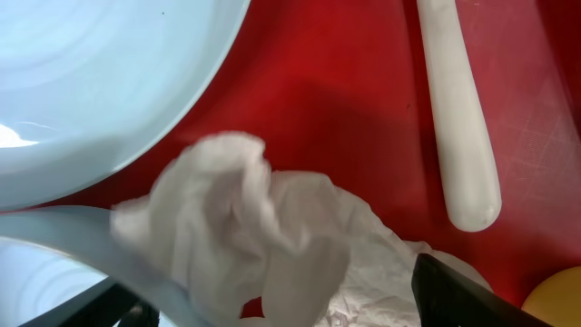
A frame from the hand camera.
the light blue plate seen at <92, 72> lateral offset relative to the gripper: Left: 7 cm.
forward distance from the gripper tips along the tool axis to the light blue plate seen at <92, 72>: 3 cm.
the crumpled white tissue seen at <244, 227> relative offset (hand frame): Left: 2 cm, then up: 0 cm, then forward: 2 cm.
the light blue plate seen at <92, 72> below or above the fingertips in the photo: Above.
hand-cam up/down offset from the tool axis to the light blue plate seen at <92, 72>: Up: 6 cm.
